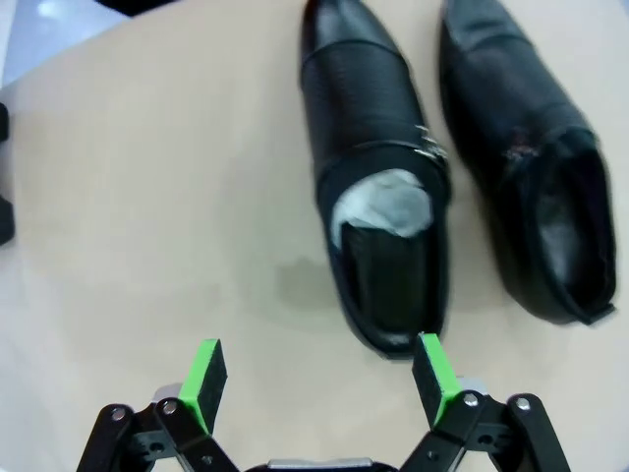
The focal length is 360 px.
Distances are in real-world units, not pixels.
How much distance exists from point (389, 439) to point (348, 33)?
33.7 cm

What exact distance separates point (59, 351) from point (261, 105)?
1.118ft

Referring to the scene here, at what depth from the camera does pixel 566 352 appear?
0.267m

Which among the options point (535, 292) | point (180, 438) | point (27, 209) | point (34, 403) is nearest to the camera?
point (180, 438)

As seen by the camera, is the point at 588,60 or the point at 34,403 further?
the point at 34,403

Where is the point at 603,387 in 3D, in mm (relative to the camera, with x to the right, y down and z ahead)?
(309, 154, 266)

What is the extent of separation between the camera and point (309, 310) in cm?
28.4

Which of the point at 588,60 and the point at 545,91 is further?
the point at 588,60

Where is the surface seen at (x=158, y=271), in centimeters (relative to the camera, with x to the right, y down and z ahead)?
(-13.8, 2.5, 29.2)

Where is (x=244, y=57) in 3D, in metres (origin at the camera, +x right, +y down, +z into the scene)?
(-0.059, -0.156, 0.267)

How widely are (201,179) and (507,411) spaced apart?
0.875 feet

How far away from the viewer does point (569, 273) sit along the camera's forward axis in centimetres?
19.8

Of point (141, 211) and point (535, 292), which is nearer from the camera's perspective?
point (535, 292)

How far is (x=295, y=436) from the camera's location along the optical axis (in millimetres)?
297

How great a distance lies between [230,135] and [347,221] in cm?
13.8

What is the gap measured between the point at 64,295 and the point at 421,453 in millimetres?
372

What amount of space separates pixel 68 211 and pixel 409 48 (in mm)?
351

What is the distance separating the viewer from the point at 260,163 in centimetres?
27.6

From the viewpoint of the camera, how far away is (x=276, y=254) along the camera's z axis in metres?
0.282

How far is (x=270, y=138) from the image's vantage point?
27.3cm

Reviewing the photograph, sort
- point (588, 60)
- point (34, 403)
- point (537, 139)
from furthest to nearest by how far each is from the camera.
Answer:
point (34, 403) > point (588, 60) > point (537, 139)

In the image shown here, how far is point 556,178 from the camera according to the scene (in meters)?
0.198

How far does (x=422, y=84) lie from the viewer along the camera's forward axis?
25.8 centimetres
